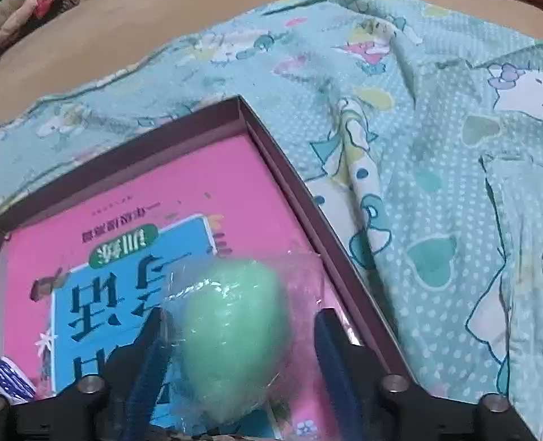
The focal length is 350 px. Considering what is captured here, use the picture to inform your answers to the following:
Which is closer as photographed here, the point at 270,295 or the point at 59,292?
the point at 270,295

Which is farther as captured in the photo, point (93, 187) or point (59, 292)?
point (93, 187)

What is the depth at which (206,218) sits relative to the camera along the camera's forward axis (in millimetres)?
202

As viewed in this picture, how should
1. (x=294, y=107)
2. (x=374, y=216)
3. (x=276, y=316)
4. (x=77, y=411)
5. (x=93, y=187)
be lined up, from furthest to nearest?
(x=294, y=107) → (x=93, y=187) → (x=374, y=216) → (x=276, y=316) → (x=77, y=411)

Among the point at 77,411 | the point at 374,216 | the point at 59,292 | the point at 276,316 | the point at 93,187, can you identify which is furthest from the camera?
the point at 93,187

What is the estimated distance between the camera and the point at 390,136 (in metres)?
0.21

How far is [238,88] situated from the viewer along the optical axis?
30.1 centimetres

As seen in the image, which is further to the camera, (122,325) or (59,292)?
(59,292)

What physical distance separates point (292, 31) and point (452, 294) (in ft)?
1.09

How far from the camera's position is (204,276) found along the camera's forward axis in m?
0.12

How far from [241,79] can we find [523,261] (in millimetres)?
274

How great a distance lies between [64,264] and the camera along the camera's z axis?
0.667 feet

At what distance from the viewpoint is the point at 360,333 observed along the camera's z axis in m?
0.14

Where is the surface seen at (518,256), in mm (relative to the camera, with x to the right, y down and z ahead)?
(121, 17, 139)

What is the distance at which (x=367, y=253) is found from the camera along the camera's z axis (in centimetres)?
16.8

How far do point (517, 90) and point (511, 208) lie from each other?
121 millimetres

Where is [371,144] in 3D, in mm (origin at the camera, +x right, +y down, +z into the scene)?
(58, -43, 192)

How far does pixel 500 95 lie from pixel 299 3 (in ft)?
1.05

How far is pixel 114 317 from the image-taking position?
0.17 m

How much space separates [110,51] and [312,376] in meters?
0.58

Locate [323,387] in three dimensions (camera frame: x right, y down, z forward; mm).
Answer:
(22, 69, 132)

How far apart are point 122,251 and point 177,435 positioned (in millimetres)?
133

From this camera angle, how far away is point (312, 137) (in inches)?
9.08
